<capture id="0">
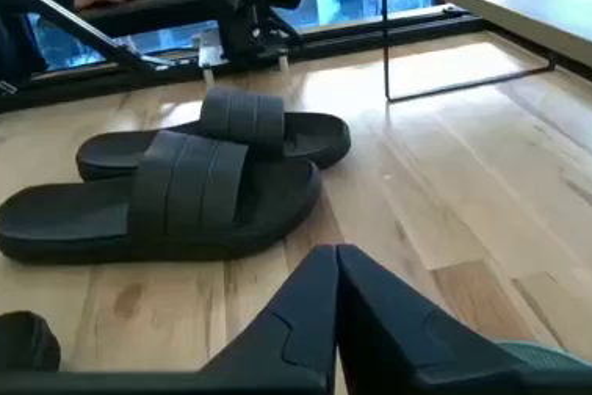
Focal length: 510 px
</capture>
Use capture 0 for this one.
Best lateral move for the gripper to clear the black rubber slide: right.
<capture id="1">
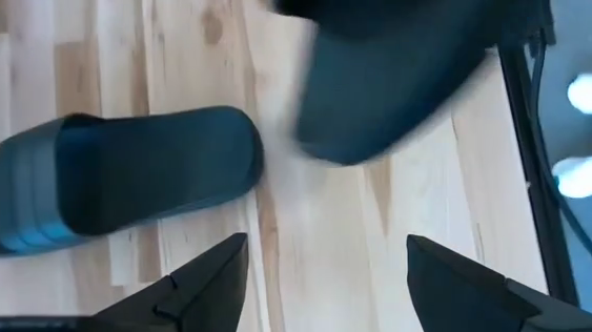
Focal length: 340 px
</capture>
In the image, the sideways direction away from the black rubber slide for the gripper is right.
